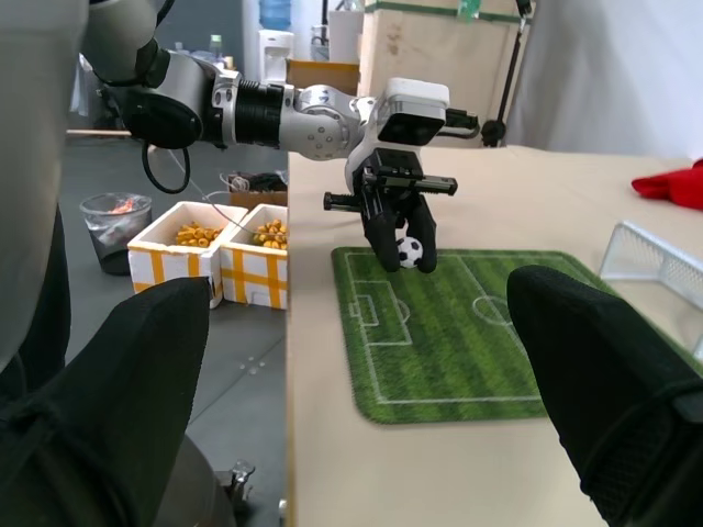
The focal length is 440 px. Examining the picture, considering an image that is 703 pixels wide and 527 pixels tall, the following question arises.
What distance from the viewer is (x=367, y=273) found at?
14.23 inches

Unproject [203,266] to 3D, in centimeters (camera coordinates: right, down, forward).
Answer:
(-47.0, 1.2, 144.0)

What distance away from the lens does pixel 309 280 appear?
349mm

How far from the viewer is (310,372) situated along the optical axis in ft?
0.844

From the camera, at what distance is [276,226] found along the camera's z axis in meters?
1.733

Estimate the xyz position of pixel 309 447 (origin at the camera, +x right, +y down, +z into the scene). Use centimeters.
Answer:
(-1.8, 9.1, 21.3)

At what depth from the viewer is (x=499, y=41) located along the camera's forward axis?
3.569ft

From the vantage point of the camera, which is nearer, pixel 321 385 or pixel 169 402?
pixel 169 402

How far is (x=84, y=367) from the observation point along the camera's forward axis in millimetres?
63

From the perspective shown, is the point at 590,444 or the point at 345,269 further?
the point at 345,269

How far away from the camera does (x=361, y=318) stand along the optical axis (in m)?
0.305

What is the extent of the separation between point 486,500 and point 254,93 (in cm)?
35.2

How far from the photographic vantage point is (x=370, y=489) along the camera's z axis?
7.64 inches

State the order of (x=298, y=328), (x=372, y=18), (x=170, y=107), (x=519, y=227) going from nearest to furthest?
1. (x=298, y=328)
2. (x=170, y=107)
3. (x=519, y=227)
4. (x=372, y=18)

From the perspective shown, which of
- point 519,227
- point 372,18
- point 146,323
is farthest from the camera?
point 372,18

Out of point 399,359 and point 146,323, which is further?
point 399,359

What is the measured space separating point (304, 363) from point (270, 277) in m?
1.284

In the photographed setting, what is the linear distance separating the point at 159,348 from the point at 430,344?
0.232 meters

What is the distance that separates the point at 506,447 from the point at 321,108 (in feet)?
1.023

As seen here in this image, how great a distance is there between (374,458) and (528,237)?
1.068 ft

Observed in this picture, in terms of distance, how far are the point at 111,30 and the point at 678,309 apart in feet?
1.572

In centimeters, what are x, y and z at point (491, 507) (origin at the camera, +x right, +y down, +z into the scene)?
(6.4, 10.8, 18.9)

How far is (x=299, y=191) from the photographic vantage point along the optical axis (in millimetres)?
528
